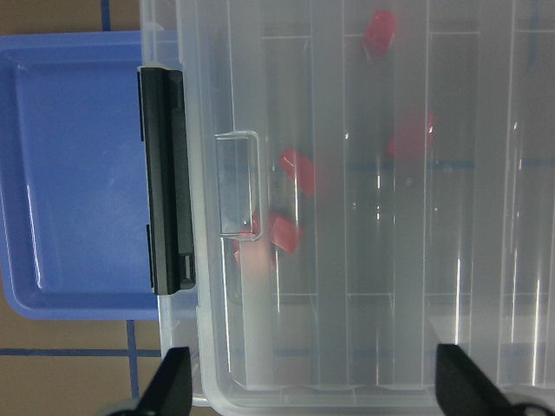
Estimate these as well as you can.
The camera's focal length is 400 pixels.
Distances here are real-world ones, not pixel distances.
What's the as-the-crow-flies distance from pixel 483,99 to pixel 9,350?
~60.7 centimetres
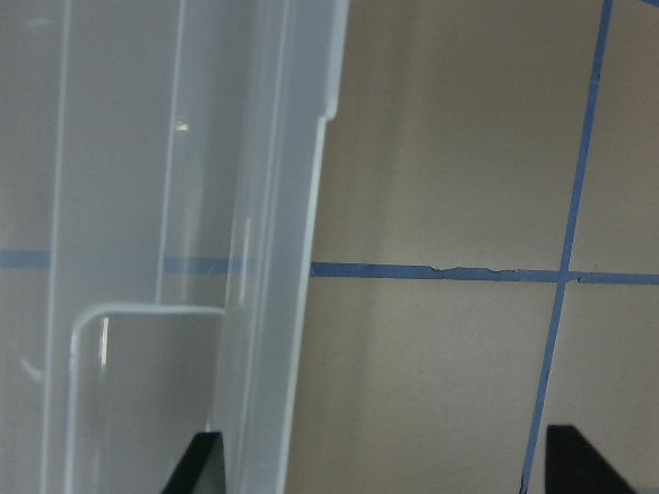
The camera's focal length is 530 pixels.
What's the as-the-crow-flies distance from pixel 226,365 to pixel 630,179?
~36.9 centimetres
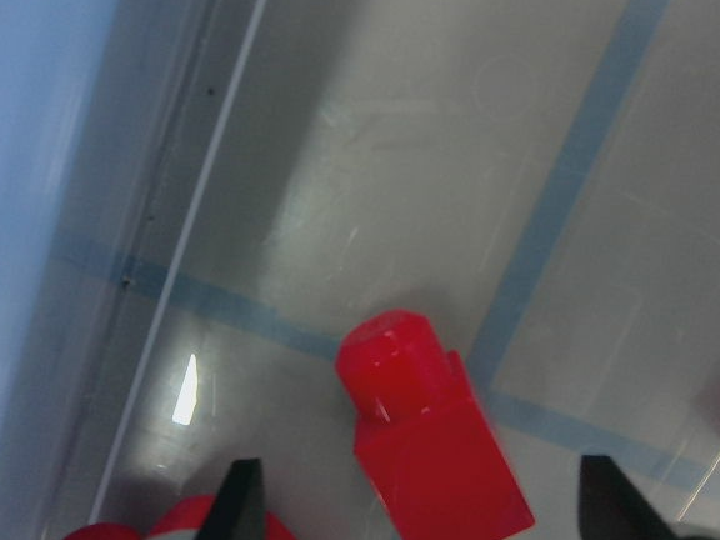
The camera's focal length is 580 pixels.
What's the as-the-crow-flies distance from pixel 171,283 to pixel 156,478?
~6.2 centimetres
